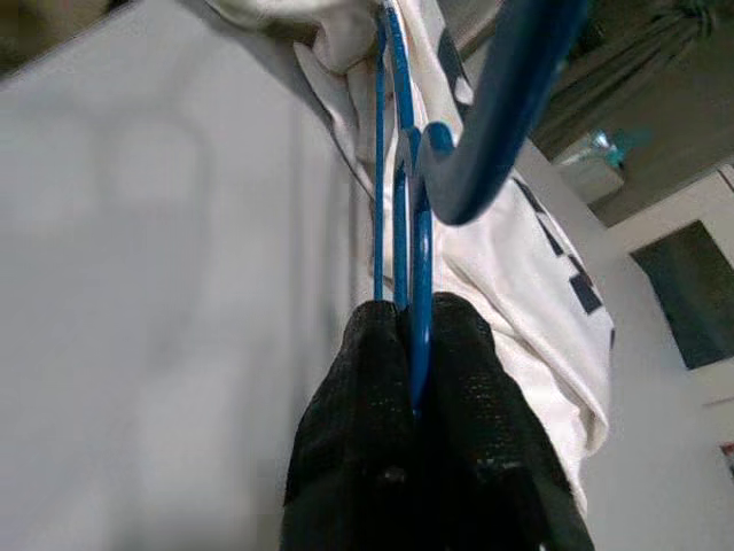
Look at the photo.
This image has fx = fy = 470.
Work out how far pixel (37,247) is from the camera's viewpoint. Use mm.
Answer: 124
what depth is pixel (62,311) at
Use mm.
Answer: 121
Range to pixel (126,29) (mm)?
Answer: 185
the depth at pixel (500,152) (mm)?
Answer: 52
